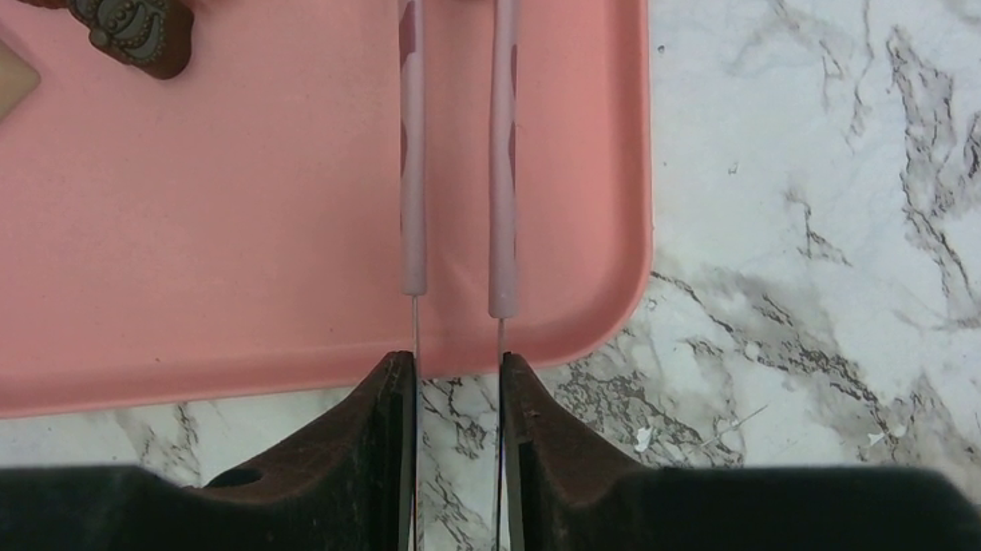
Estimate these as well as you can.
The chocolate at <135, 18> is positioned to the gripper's left.
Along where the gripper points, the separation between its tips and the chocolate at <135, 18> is 6.4 cm.
